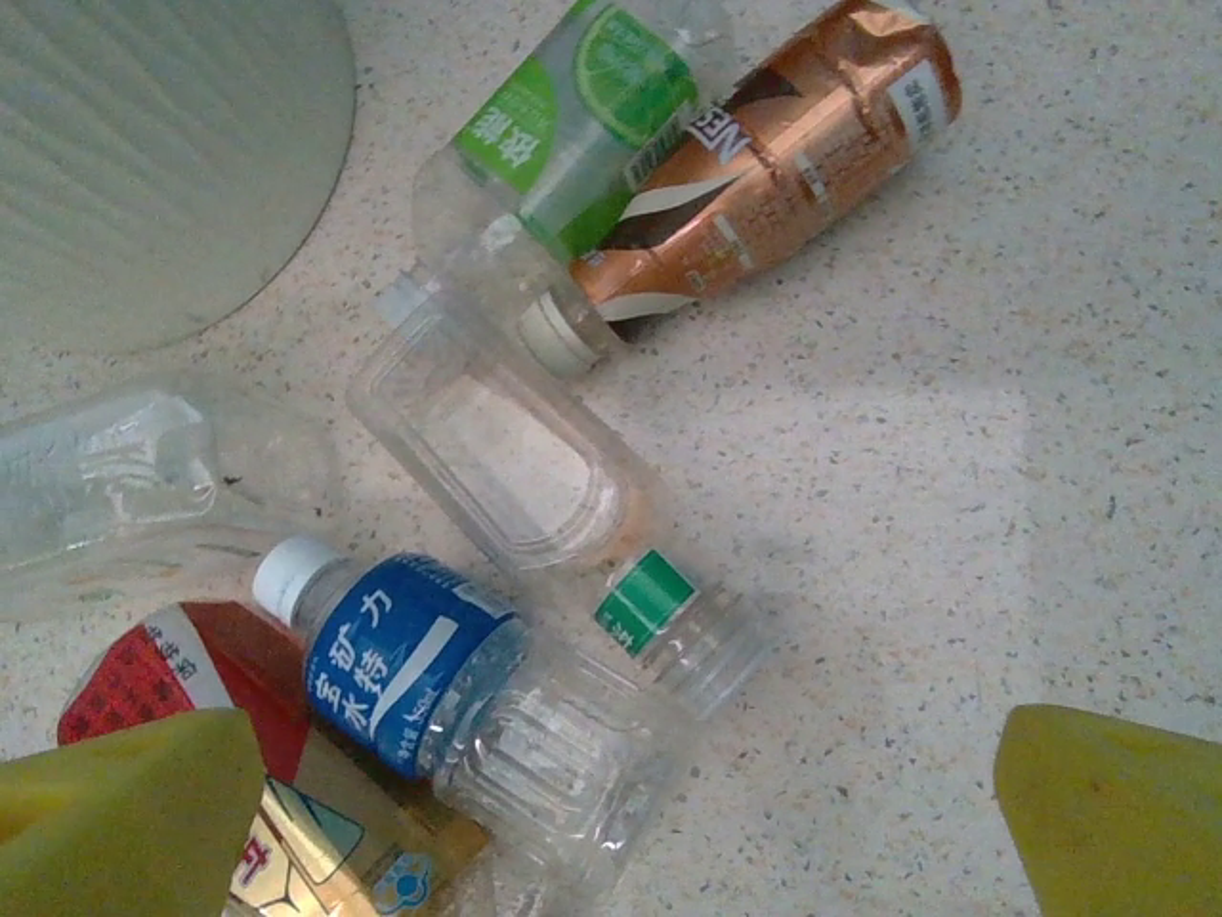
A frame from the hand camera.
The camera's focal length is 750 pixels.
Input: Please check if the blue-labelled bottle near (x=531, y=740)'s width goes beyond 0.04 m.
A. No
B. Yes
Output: B. Yes
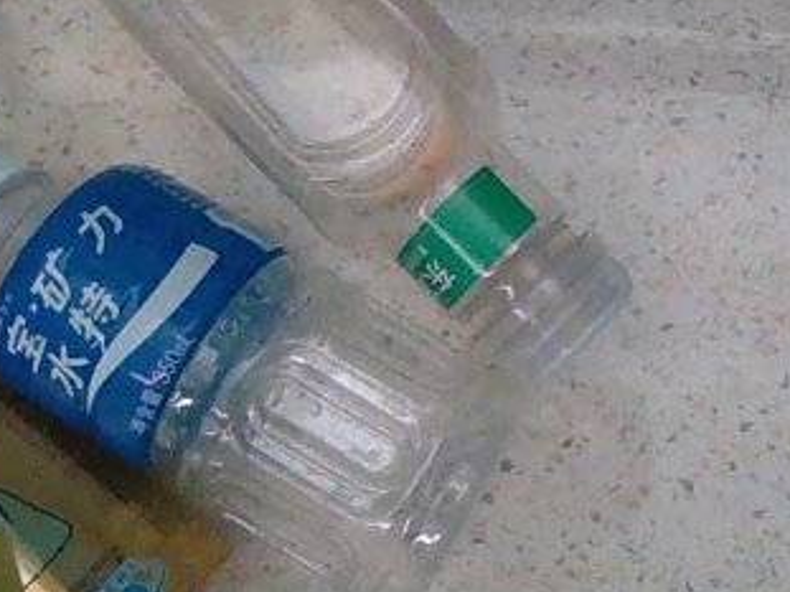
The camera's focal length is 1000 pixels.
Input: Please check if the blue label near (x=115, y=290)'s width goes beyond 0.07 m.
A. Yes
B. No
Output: B. No
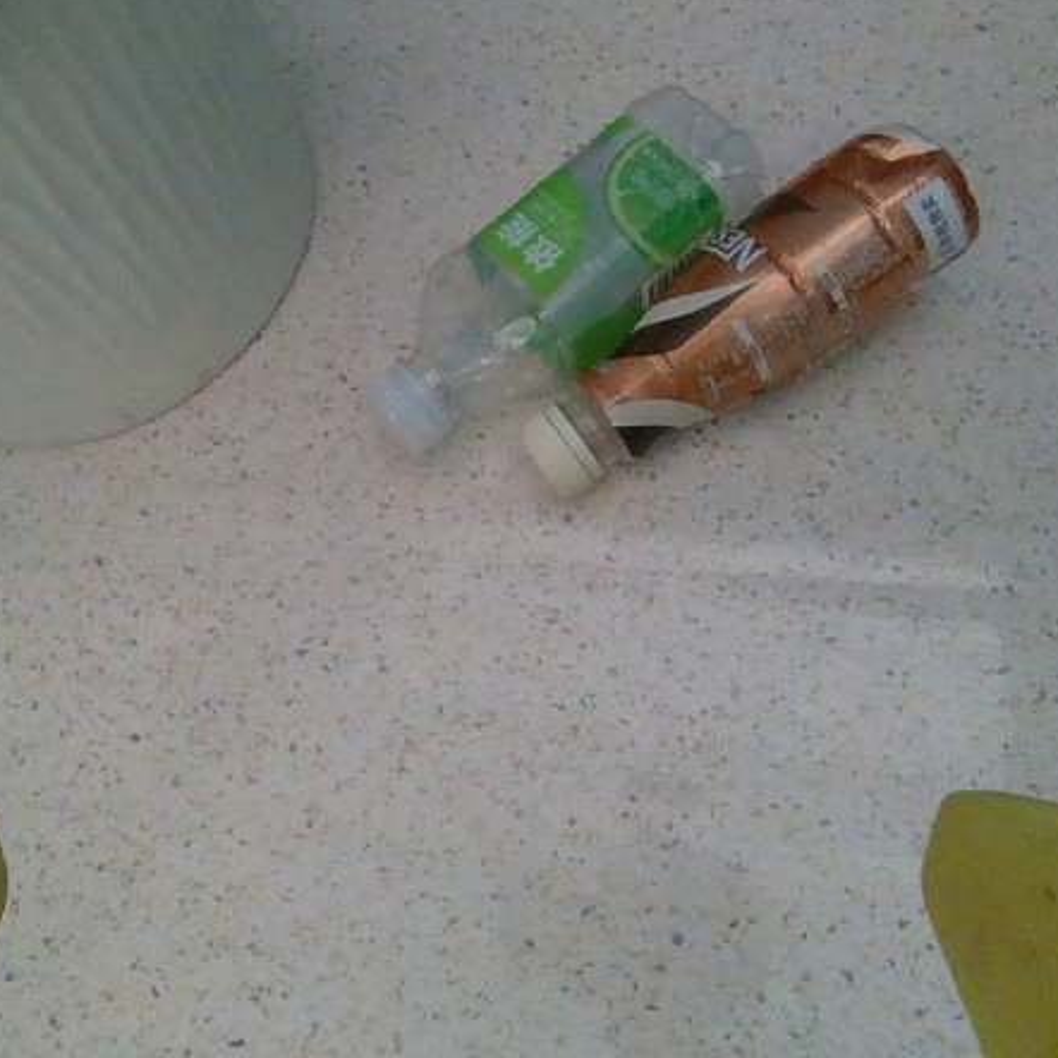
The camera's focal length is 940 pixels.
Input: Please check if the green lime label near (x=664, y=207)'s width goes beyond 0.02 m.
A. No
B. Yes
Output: B. Yes
